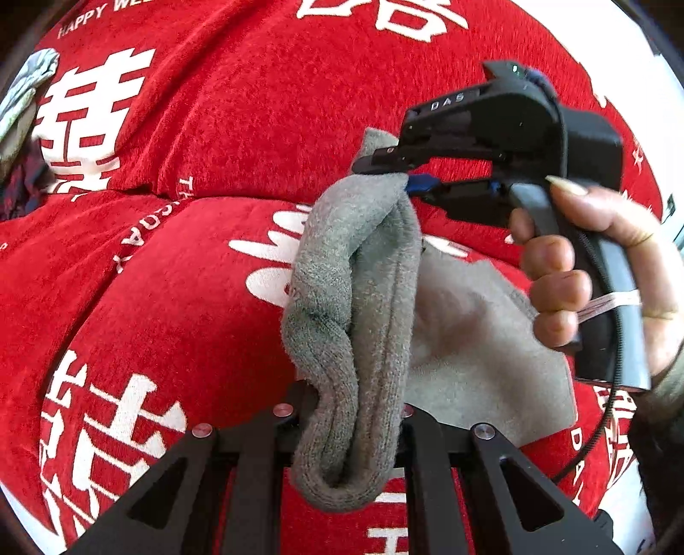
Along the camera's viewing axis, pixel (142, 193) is 32.3 cm out.
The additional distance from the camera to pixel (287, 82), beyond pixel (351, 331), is 14.3 cm.
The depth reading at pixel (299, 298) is 10.9 cm.
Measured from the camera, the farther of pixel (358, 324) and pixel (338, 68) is pixel (338, 68).
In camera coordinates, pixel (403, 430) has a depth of 7.8 cm.
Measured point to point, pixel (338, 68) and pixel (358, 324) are 32.5 cm apart.
